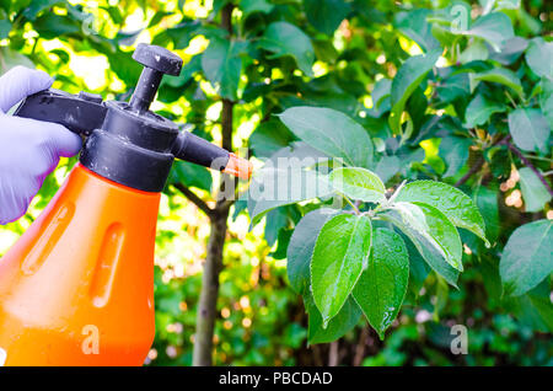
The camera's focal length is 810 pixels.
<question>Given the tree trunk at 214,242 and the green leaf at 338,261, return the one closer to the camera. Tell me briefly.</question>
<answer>Looks like the green leaf.</answer>
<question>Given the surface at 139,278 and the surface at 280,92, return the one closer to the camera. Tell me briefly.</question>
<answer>Looks like the surface at 139,278.</answer>
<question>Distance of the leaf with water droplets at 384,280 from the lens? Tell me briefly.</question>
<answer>Roughly 63.6 cm.</answer>
